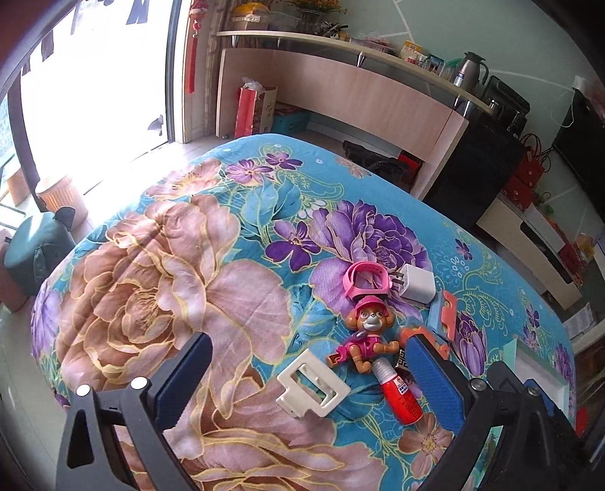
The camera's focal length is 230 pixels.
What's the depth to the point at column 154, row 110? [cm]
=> around 111.9 cm
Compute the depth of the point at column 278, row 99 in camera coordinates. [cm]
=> around 132.5 cm
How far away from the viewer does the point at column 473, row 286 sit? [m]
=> around 0.315 m
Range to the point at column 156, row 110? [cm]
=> around 112.7 cm
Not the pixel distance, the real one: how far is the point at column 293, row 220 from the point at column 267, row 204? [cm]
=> around 4.3 cm
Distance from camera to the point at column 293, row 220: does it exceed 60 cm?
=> no
